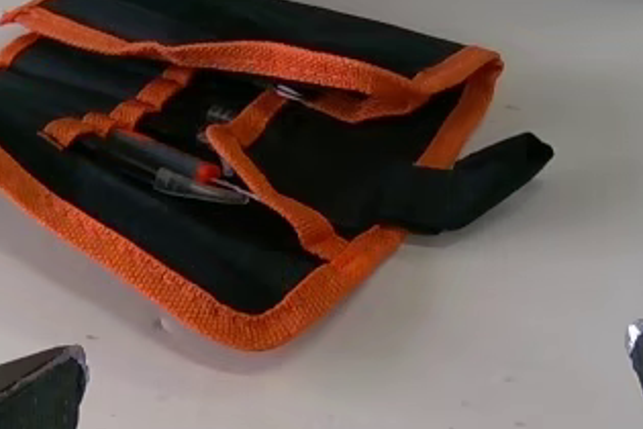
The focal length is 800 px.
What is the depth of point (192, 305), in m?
0.192
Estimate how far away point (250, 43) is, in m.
0.242
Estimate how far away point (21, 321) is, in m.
0.200
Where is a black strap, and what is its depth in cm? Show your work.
Position in the image: (419, 201)
Edges: (335, 221), (541, 168)
Apparent size = √((541 - 335)² + (221 - 168)²) = 213 px
True size ≈ 6.1 cm
Depth = focal length · true size / apparent size = 800 · 6.1 / 213 = 22.9 cm
